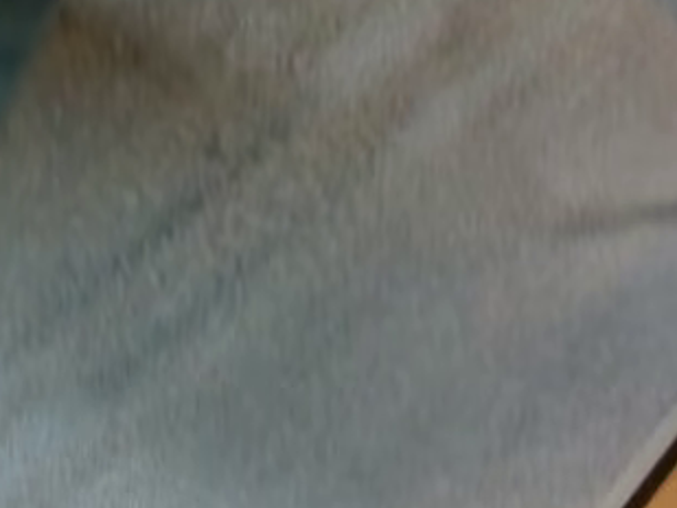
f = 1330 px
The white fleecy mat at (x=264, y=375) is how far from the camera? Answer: Looks like 43 cm.
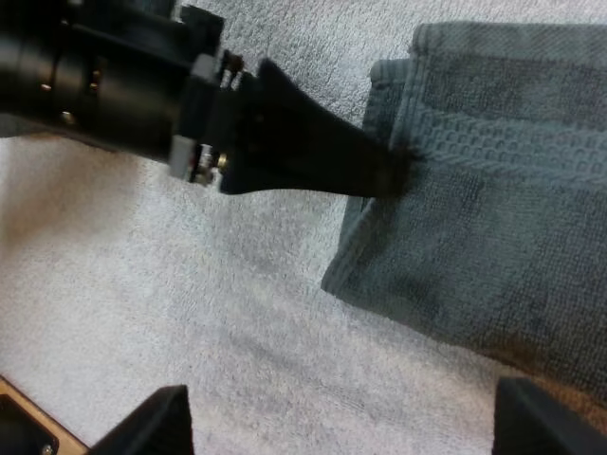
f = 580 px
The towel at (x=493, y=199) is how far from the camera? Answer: Looks like 28 cm.
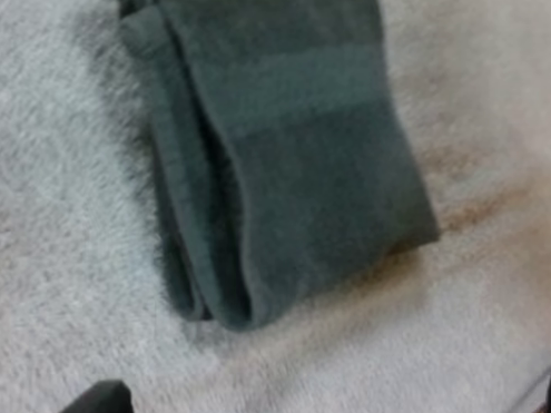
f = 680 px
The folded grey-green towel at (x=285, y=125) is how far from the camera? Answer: Looks like 29 cm.
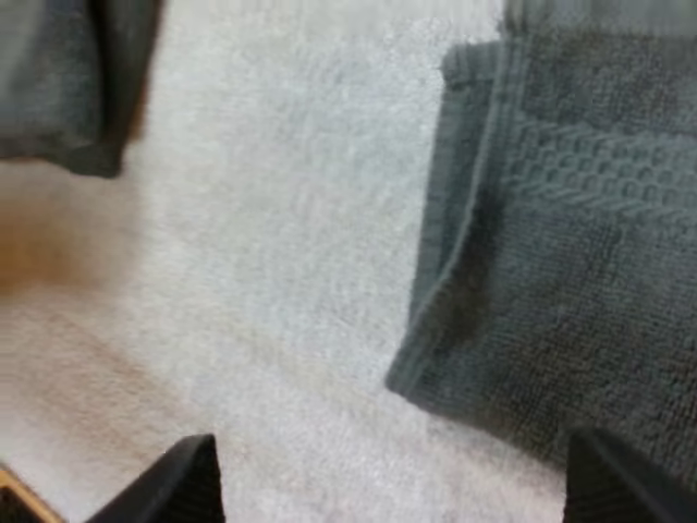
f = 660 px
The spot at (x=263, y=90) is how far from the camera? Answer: Looks like 30 cm.
